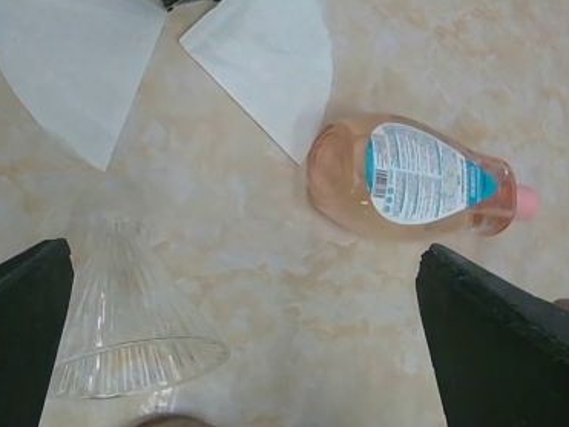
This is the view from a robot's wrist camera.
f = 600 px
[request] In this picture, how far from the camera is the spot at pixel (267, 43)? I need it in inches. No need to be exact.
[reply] 16 inches
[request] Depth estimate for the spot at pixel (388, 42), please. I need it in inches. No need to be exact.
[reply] 19 inches
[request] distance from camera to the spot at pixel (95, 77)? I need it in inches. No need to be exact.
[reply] 14 inches
